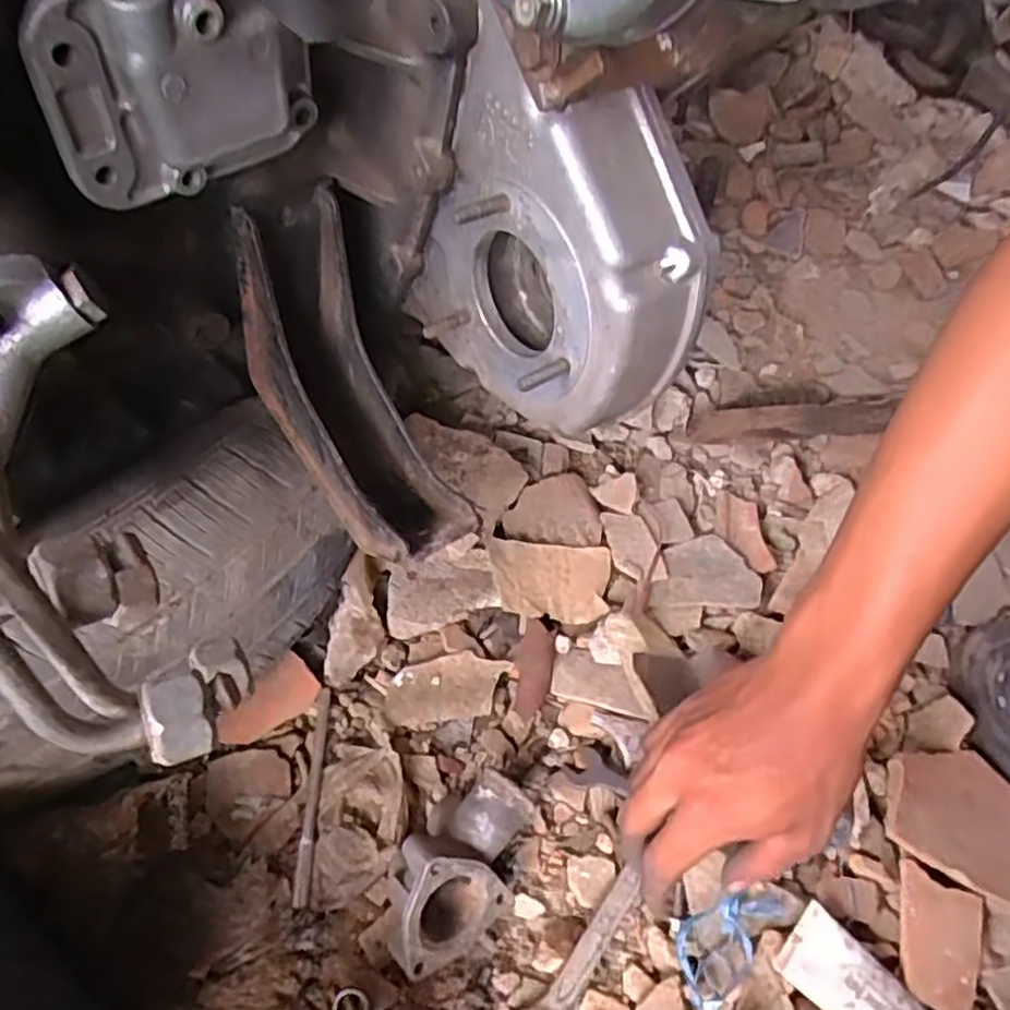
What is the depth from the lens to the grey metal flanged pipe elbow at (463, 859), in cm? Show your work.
Opposite edges: (526, 796), (391, 955)
Physical span across the view ≈ 12.8 cm
Apparent span = sqrt((526 - 391)^2 + (955 - 796)^2) = 209 px
Focal length ≈ 760 px
Depth = focal length * physical span / apparent span = 760 * 12.8 / 209 = 46.5 cm
